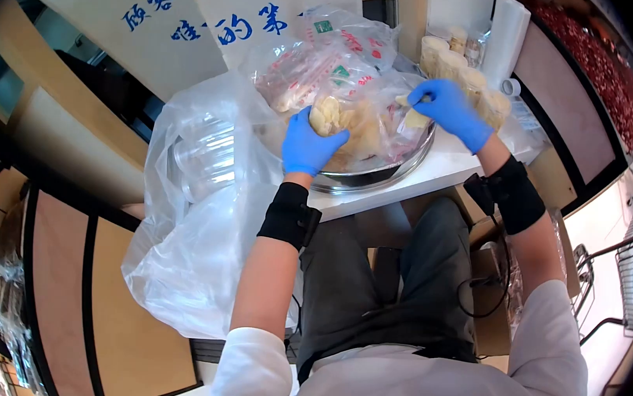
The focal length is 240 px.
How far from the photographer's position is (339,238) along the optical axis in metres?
0.541

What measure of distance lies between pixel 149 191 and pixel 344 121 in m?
0.418

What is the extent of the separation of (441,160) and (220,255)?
1.589 feet

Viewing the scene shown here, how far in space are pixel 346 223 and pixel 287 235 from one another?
0.763ft

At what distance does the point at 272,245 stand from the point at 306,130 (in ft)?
0.675

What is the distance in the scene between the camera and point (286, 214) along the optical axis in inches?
14.04

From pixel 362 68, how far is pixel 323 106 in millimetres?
322

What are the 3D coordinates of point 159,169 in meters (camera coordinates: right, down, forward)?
(-0.321, -0.061, 0.416)

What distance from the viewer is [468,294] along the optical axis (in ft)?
1.398

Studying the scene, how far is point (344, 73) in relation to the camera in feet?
1.962

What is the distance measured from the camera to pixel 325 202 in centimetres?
50.2

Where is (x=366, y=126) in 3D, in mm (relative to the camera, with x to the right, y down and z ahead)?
(110, -156, 501)

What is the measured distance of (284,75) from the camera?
22.72 inches

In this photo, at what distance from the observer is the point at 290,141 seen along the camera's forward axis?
1.370ft

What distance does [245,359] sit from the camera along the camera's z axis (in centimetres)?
21.4

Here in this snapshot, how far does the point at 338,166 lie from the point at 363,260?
0.738 ft

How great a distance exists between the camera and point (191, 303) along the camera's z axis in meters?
0.292

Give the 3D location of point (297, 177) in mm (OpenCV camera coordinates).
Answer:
(-30, -32, 380)
